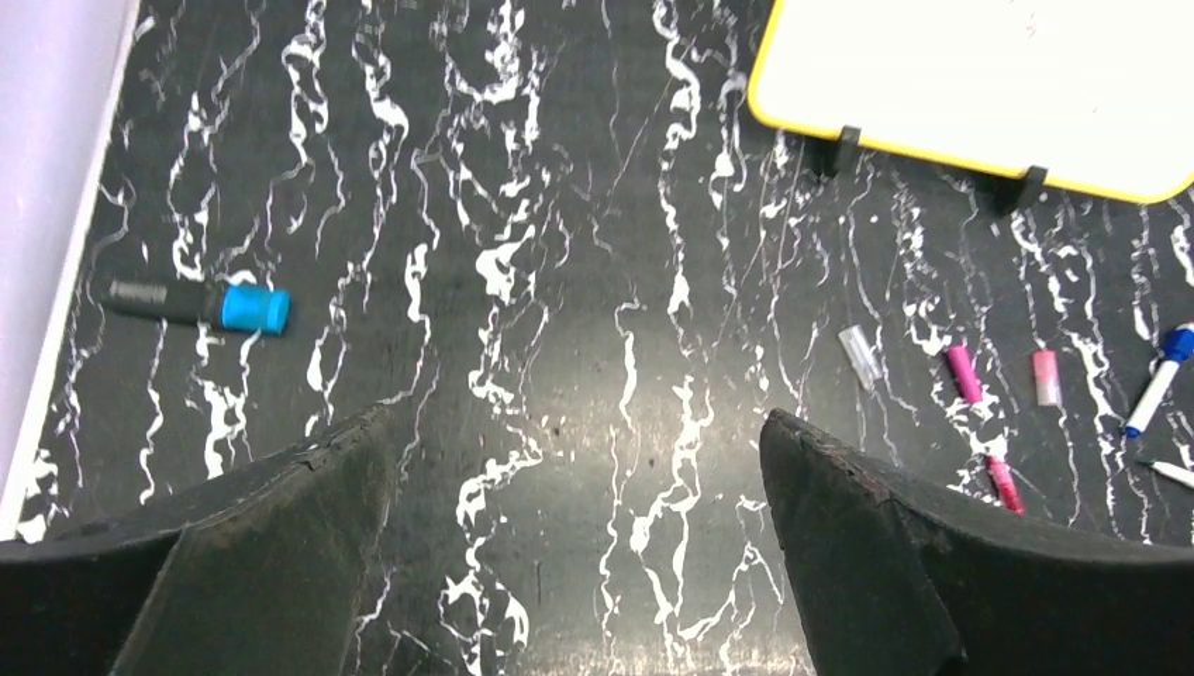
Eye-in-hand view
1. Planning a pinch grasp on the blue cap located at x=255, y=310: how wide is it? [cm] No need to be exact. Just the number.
4
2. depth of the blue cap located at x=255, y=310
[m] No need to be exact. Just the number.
0.36
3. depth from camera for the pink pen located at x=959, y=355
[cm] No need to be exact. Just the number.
43
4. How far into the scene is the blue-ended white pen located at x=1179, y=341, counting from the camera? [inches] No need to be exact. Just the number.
18
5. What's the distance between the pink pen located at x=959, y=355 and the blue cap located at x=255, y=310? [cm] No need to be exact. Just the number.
47
